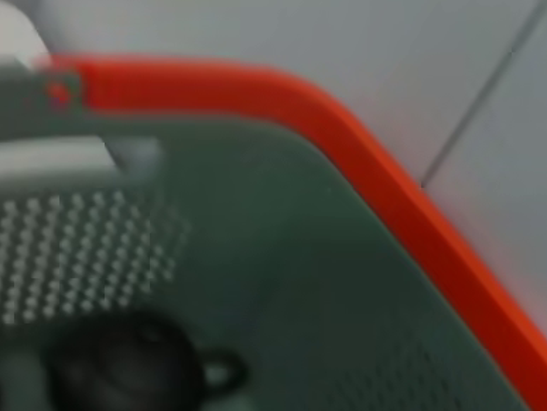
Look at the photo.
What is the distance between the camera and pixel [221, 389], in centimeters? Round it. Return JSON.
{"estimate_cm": 48}

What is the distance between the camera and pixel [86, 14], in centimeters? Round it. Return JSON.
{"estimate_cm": 66}

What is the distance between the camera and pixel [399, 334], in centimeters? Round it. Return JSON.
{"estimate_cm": 39}

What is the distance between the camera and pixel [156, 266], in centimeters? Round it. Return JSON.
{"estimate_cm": 46}

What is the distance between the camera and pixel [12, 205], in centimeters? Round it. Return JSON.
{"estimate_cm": 39}

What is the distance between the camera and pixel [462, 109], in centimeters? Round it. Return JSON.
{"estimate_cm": 38}

